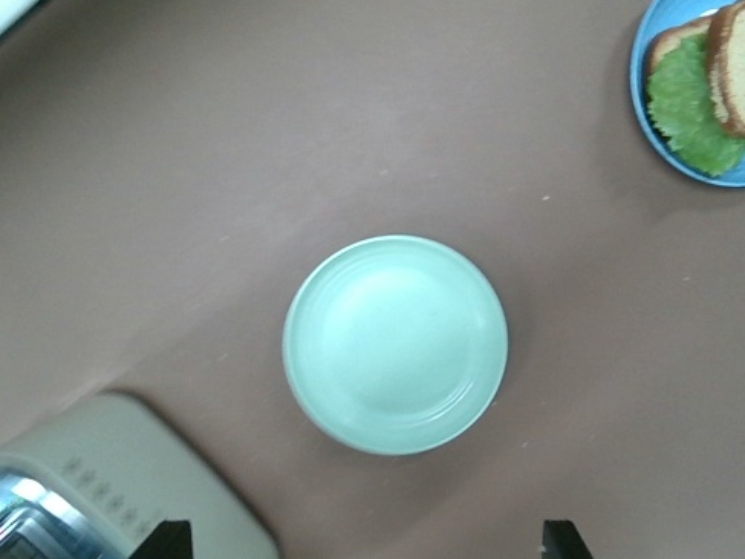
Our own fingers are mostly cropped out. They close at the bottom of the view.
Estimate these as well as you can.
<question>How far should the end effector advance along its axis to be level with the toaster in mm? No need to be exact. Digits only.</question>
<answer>208</answer>
